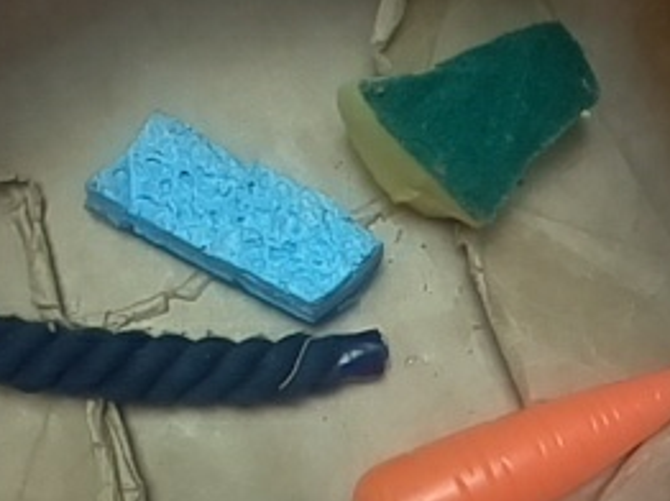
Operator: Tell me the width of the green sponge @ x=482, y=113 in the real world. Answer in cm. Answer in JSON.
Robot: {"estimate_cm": 3.5}
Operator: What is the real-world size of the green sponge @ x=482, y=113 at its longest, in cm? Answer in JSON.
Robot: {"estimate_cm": 5.8}
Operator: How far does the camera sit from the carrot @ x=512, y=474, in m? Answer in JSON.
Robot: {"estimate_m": 0.204}
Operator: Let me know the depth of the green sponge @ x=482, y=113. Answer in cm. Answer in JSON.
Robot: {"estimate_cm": 19.4}
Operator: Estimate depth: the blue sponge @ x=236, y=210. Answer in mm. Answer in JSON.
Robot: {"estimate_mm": 206}
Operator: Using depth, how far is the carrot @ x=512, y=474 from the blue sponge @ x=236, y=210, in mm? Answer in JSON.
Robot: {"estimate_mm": 93}
